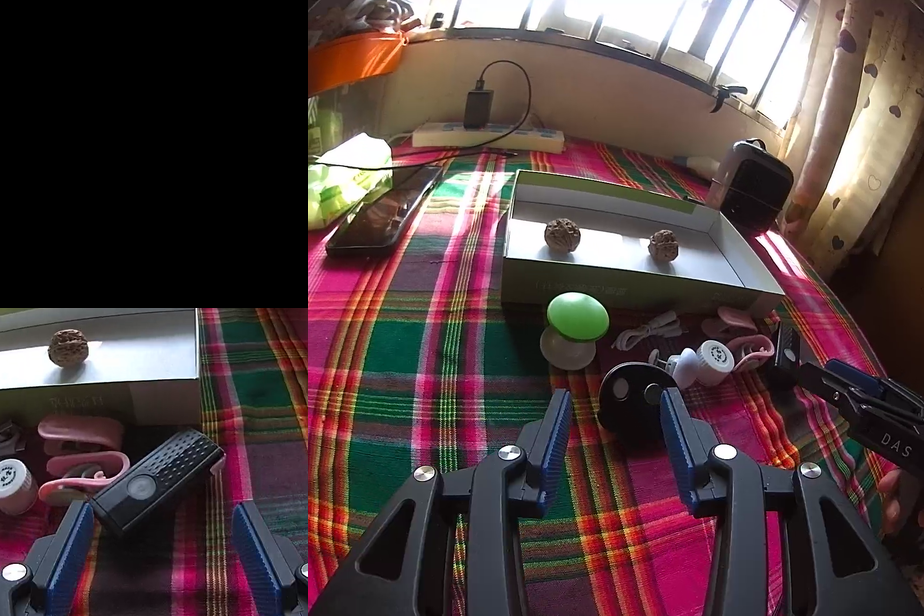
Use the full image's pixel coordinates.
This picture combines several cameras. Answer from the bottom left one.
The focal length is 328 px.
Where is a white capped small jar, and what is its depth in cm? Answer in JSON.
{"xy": [10, 484], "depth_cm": 15.7}
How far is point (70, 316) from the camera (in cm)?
30.1
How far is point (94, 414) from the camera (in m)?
0.193
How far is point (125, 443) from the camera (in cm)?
19.2
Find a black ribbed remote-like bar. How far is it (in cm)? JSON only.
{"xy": [159, 478], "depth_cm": 14.7}
